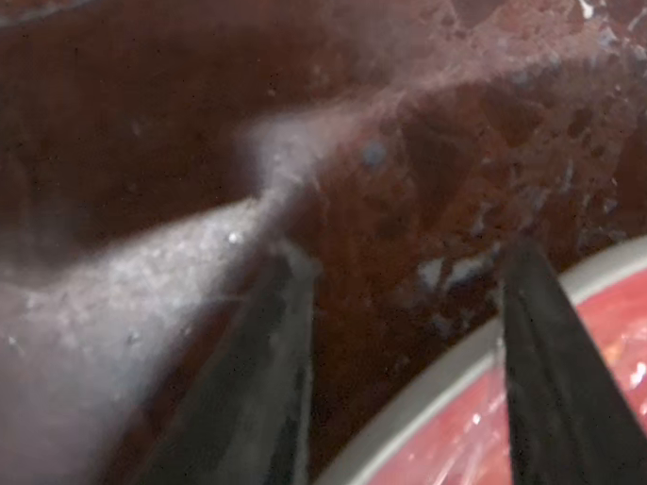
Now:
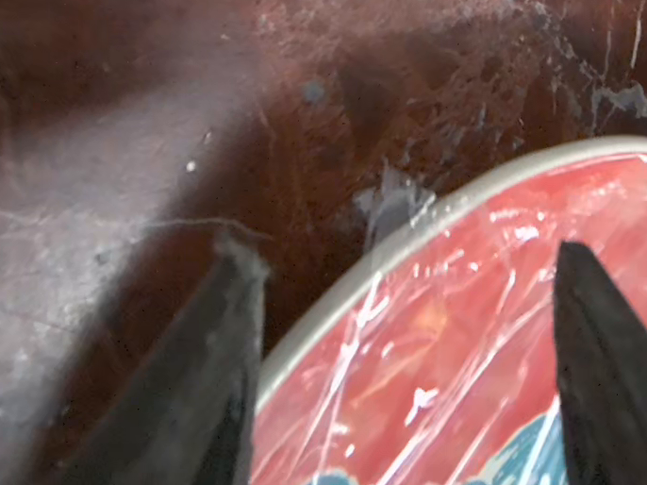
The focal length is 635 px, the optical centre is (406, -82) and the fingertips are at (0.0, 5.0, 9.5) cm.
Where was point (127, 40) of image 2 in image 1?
[160, 97]
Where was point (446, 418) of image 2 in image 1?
out of view
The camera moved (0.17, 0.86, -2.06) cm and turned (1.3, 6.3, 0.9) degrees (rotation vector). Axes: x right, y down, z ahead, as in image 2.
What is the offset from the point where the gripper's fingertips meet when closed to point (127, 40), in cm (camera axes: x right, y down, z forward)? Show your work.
Same point in image 1: (160, 97)
Lens distortion: small
Without the rotation = (160, 97) rotated by (-1.3, -6.3, -0.9) degrees = (77, 127)
Shift in y = 127 − 40 = 87 px
Pixels from centre = 127 − (-82) = 209 px
Depth = (focal length × move down − pixels from centre × move ahead) / shift = (635 × 0.86 − 209 × (-2.06)) / 87 = (546.1 − (-430.54)) / 87 = 976.64 / 87 = 11.2 cm
Right of the camera ≈ -4.9 cm
Down from the camera ≈ 2.0 cm
From the fingertips = (right, down, depth) − fingertips = (-4.9, 2.0, 11.2) − (0.0, 5.0, 9.5) = (-4.9, -3.0, 1.7) cm
Would the fingertips close on that exact spot? no
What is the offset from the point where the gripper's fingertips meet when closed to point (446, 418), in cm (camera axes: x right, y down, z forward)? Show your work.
Same point in image 1: out of view, so can't triangulate
Estimated depth ≈ 15.0 cm
Right of the camera ≈ 1.0 cm
Down from the camera ≈ 11.1 cm
From the fingertips = (right, down, depth) − fingertips = (1.0, 11.1, 15.0) − (0.0, 5.0, 9.5) = (1.0, 6.1, 5.5) cm
Would the fingertips close on that exact spot? no
